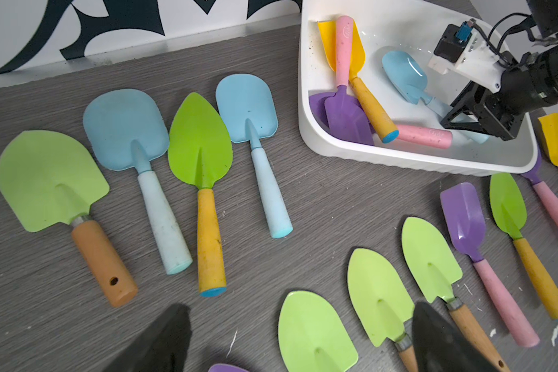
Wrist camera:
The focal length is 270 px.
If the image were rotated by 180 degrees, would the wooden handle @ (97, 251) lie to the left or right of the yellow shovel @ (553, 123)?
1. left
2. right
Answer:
2. right
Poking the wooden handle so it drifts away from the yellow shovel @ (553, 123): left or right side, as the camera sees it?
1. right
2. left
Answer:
1. right
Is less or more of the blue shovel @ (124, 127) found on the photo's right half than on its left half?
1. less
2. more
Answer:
1. less
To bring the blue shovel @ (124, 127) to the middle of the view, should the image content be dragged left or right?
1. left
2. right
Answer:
2. right
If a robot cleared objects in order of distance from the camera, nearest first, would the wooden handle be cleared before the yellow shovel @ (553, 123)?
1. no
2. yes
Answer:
2. yes
